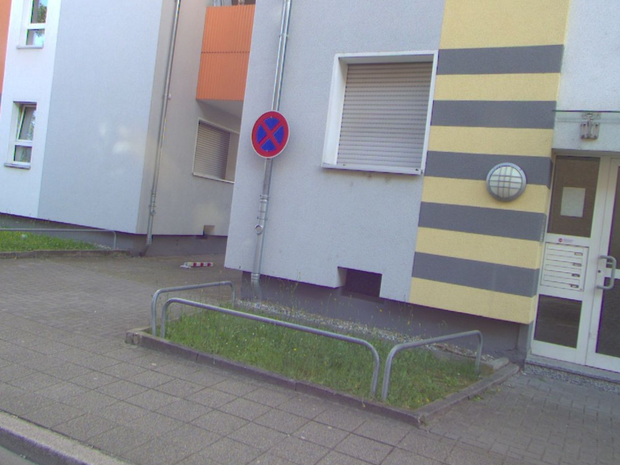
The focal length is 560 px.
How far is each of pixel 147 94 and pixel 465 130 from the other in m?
7.63

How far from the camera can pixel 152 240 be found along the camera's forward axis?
1208 cm

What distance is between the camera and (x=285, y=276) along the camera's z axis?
23.5ft

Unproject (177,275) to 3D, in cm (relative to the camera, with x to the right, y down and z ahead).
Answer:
(-246, 76, 1010)

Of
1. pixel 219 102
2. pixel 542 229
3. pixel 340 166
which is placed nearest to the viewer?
pixel 542 229

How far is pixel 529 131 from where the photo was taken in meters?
5.91

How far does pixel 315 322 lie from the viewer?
663 centimetres

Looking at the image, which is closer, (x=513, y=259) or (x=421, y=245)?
(x=513, y=259)

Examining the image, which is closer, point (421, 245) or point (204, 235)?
point (421, 245)

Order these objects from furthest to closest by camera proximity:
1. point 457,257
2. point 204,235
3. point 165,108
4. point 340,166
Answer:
point 204,235 → point 165,108 → point 340,166 → point 457,257

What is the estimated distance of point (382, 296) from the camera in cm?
654

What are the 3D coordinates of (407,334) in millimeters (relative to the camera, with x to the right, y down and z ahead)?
(1113, 1136, 6531)

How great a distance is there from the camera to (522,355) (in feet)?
19.8

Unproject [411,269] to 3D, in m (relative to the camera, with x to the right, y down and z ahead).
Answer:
(1.14, 0.41, 6.42)

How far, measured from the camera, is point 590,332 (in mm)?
6026

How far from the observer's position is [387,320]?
6675 millimetres

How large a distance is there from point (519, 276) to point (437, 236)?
3.06 ft

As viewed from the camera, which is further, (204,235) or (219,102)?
(204,235)

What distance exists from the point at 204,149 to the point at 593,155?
10075 millimetres

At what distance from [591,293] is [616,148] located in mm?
1448

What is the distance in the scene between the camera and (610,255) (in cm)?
598

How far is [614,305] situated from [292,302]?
359cm

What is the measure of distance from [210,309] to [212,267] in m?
4.72
